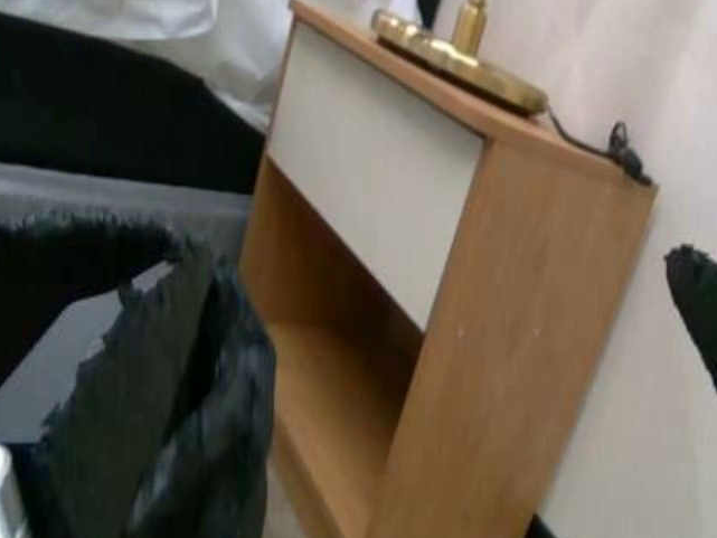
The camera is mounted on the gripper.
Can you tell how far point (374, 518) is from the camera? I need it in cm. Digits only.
57.1
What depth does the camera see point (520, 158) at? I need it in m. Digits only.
0.492
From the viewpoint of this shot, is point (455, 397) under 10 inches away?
Nope
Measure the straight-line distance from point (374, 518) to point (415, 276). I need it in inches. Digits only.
7.8
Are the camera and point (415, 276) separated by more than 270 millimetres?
Yep
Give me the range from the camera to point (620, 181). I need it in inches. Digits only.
23.5
